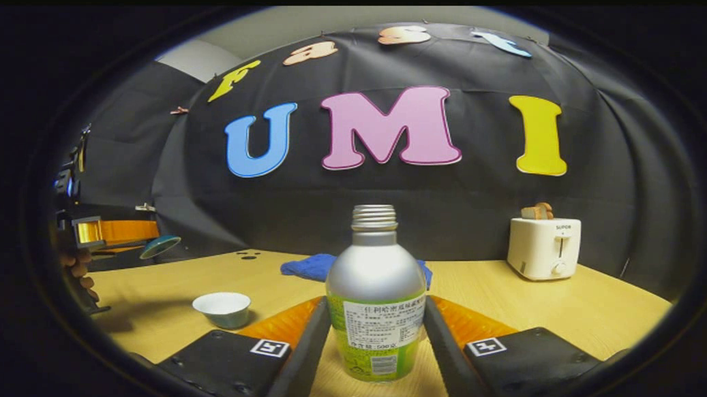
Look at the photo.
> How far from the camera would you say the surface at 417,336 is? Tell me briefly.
It's roughly 11.9 cm from the lens.
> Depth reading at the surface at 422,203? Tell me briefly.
It's about 55.8 cm away.
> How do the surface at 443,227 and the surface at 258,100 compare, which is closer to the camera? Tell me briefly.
The closer one is the surface at 443,227.
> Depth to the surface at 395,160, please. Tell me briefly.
That's 56.0 cm.
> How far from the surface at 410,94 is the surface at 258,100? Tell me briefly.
Roughly 51.1 cm.
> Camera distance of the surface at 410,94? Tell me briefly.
Roughly 52.5 cm from the viewpoint.
